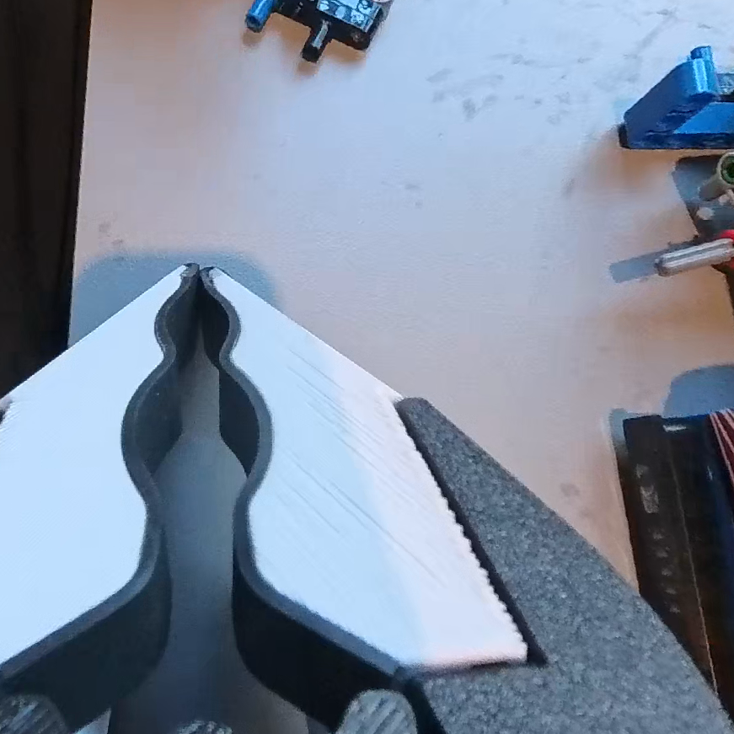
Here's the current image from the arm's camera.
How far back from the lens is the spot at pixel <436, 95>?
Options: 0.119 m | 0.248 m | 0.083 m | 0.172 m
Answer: 0.172 m
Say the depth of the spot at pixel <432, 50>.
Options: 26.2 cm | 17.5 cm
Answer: 17.5 cm
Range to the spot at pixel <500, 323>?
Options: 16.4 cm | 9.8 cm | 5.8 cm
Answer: 16.4 cm
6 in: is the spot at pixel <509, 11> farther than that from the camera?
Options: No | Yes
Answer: Yes
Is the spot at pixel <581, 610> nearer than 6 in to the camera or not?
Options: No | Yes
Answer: Yes
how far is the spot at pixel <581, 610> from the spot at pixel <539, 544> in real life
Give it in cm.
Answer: 0.9 cm
